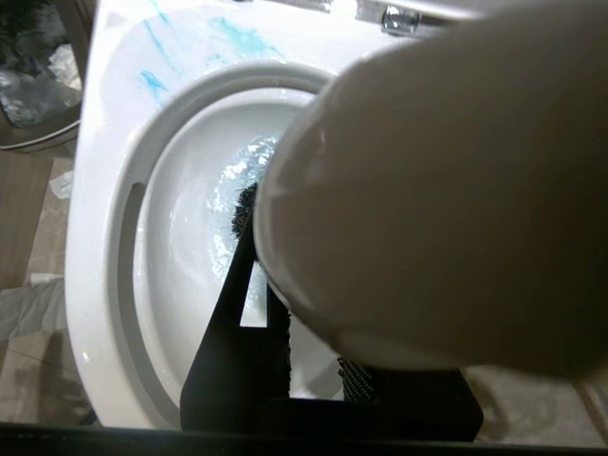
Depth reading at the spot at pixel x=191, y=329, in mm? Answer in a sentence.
Looking through the camera, the spot at pixel x=191, y=329 is about 488 millimetres away.
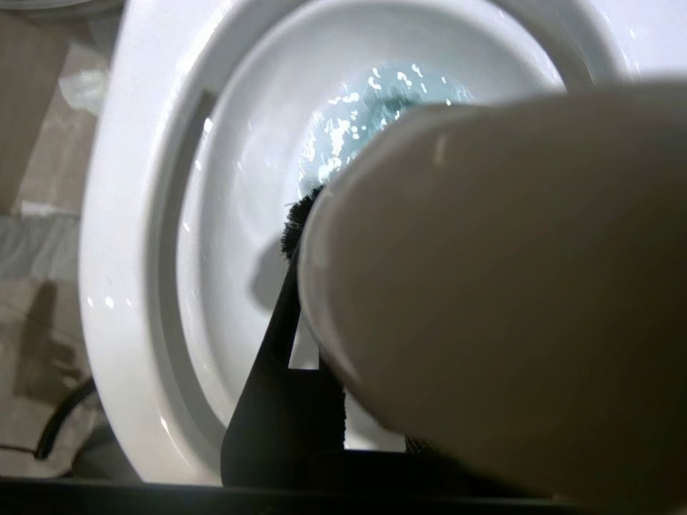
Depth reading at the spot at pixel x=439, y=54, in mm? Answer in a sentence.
Looking through the camera, the spot at pixel x=439, y=54 is about 381 millimetres away.
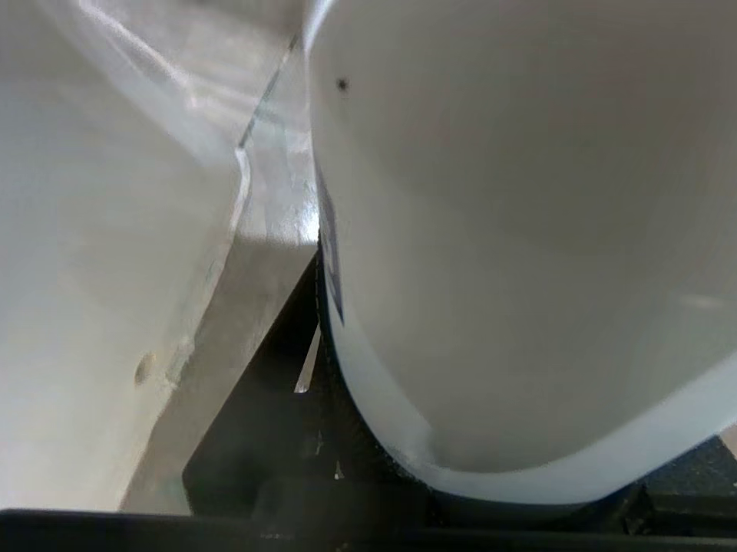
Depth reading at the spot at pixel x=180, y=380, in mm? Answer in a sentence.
Looking through the camera, the spot at pixel x=180, y=380 is about 275 millimetres away.
